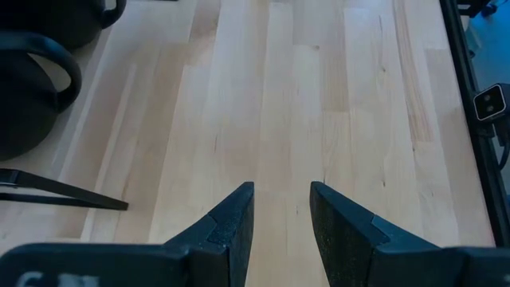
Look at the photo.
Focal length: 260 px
1. Drag the handle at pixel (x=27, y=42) horizontally toward the nearest side edge of the frame. Which of its sides is at the front, right or left? Return JSON.
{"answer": "left"}
2. If the photo were flipped horizontally, which side would the handle be on, left or right? Return JSON.
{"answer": "right"}
3. With image rows numbered from the top starting at zero, is the row number of the handle larger than that of the dark mug at pixel (x=33, y=103)? Return JSON.
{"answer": "no"}
